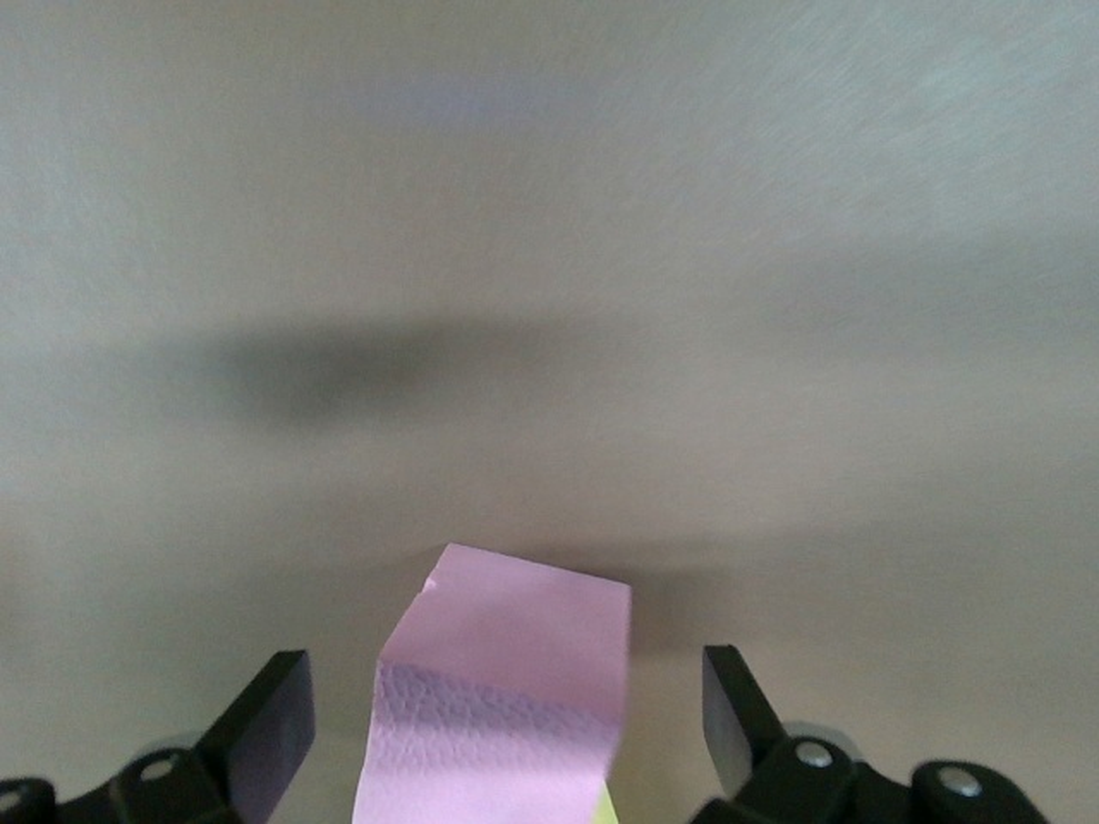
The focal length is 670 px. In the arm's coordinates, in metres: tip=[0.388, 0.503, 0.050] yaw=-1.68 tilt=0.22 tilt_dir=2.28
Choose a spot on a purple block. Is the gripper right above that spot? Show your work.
Purple block: pixel (498, 716)
Spot straight below the gripper: (510, 656)
Offset right in the image ~ 0.002 m
Offset up in the image ~ -0.001 m
Image right, in the arm's axes = (cos(yaw), sin(yaw)) = (cos(-1.68), sin(-1.68)) = (-0.109, -0.994)
Image up, in the arm's axes = (-sin(yaw), cos(yaw)) = (0.994, -0.109)
Move = offset right * image right + offset up * image up = 0.002 * (-0.109, -0.994) + (-0.001) * (0.994, -0.109) = (-0.001, -0.002) m
New position = tip + move = (0.388, 0.503) + (-0.001, -0.002) = (0.387, 0.501) m
Distance to move = sqrt((-0.001)**2 + (-0.002)**2) = 0.002 m
Lined up (within 0.02 m)? 0.002 < 0.02, so yes
